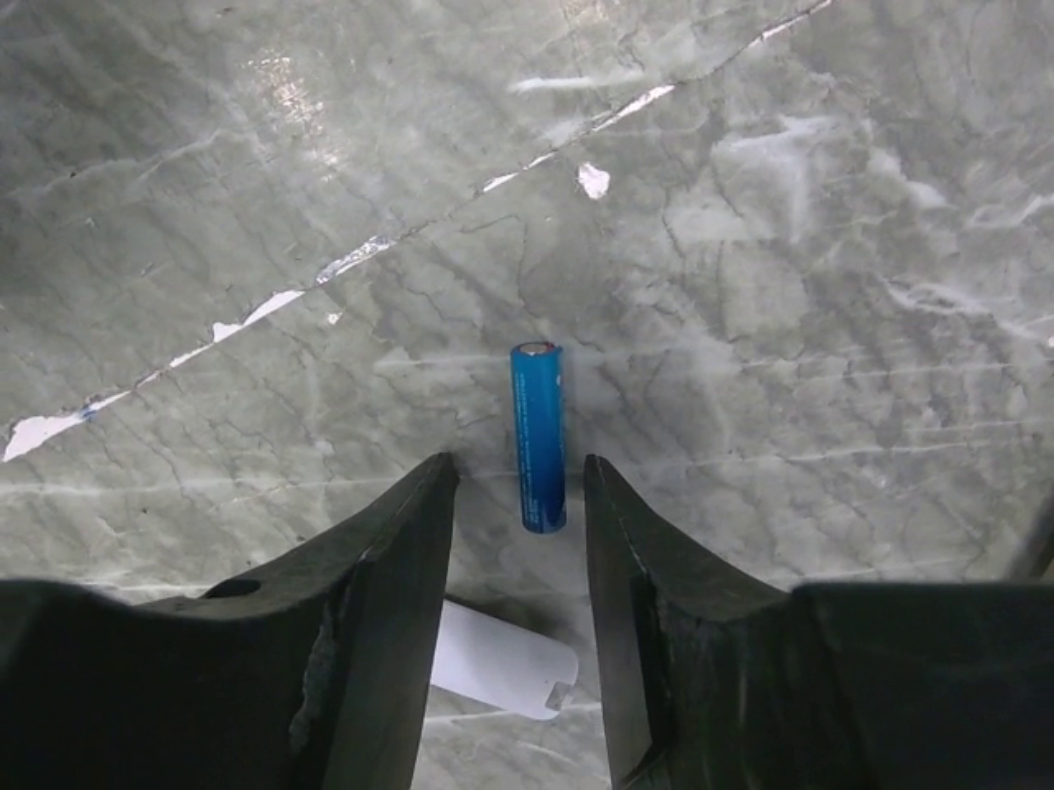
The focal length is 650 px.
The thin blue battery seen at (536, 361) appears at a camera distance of 13.6 centimeters.
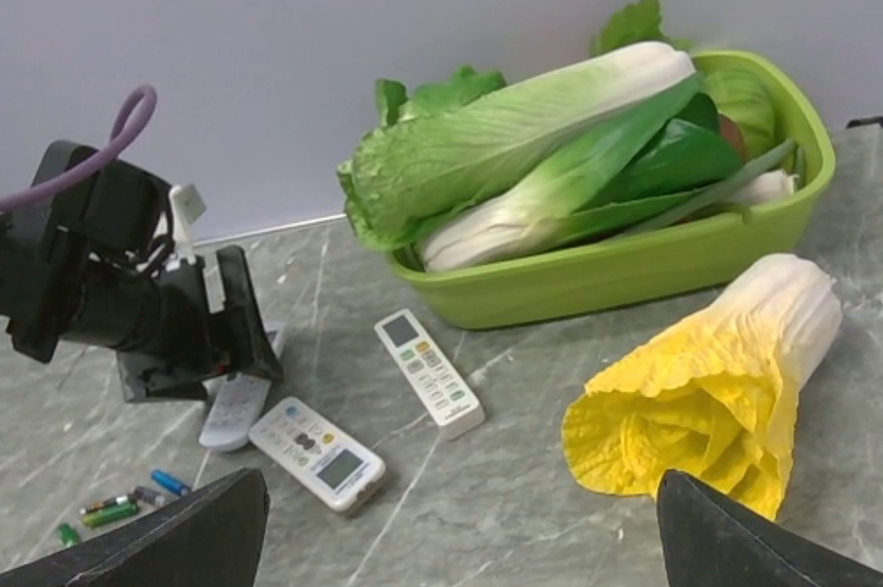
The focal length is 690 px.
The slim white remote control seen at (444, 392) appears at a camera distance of 52.6 centimeters.
